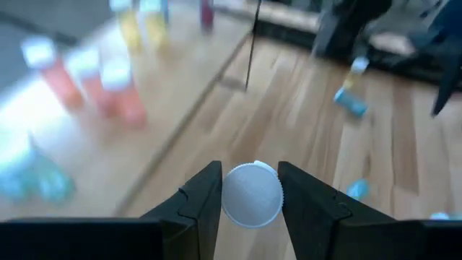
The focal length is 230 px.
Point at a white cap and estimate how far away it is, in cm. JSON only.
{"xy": [253, 194], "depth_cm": 9.4}
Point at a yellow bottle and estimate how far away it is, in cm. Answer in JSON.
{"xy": [128, 28], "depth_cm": 31.2}
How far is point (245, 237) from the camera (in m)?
0.32
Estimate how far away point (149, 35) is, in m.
0.34
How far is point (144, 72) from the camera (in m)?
0.29
